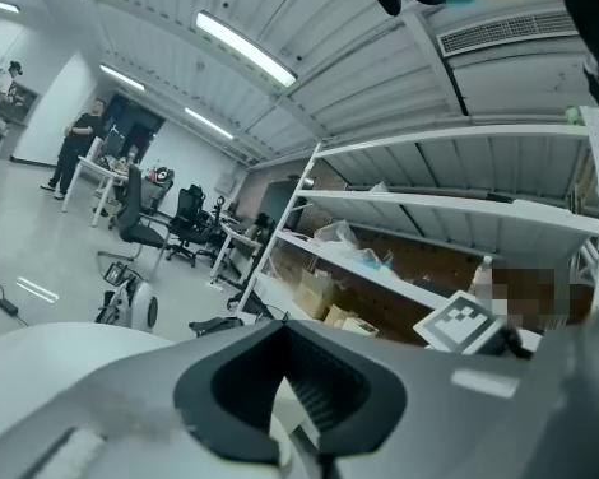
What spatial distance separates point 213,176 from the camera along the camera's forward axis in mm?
4145

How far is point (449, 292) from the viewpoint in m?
0.65

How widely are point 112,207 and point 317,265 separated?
3.20m

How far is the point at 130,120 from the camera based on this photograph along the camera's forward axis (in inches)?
120.44

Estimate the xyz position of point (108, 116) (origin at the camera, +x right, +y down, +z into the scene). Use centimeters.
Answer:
(-453.1, -291.3, 275.0)

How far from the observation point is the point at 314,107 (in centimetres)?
233.6

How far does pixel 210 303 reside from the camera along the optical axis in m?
1.78

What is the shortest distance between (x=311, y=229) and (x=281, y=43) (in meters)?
2.17

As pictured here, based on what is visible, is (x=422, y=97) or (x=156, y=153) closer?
(x=422, y=97)

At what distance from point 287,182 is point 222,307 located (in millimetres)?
1650

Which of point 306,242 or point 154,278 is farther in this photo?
point 154,278

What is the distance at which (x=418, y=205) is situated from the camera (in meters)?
0.85

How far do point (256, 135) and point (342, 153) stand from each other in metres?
3.03

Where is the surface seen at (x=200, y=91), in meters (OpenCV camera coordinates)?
(-1.786, -2.760, 2.675)

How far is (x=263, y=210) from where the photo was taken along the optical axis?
263.0cm

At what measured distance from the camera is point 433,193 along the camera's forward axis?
1335mm

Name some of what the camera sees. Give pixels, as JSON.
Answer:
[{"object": "table", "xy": [4, 370]}]
